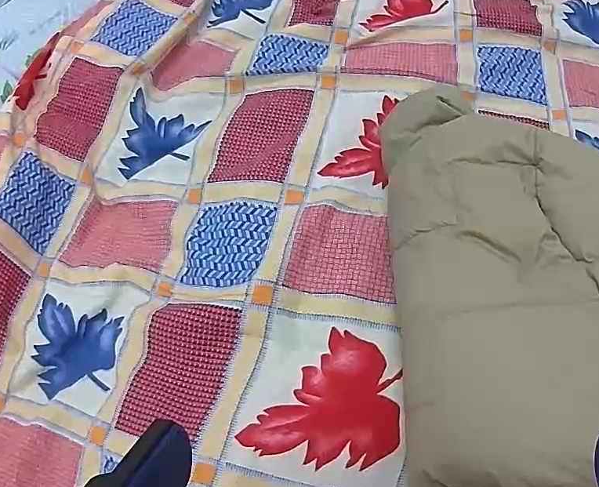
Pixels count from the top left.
Question: I need the actual distance from the olive-green padded garment near x=557, y=298 to the leaf-patterned bed cover near x=259, y=251, not the on-screen one.
Answer: 11 in

Question: From this vantage point, how far off is the spot at pixel x=408, y=325?
Answer: 13 in

Question: what depth is the olive-green padded garment near x=557, y=298 at
Answer: 12 in

